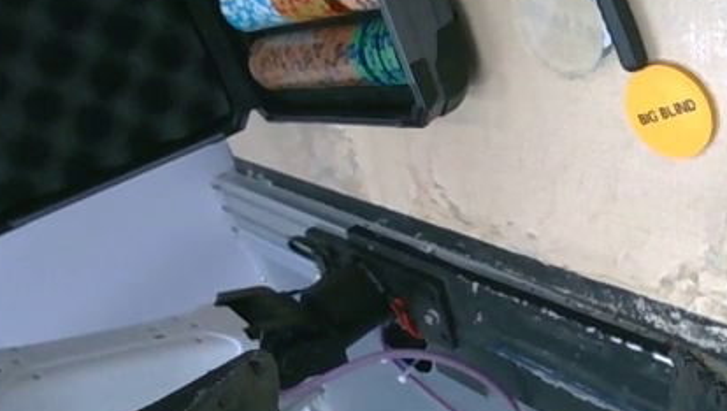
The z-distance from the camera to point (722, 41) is 30.4 centimeters.
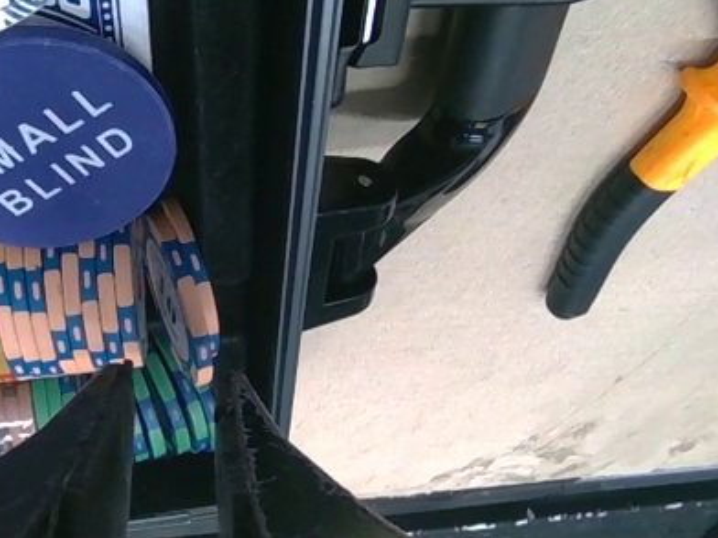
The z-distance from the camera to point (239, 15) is 11.1 centimeters.
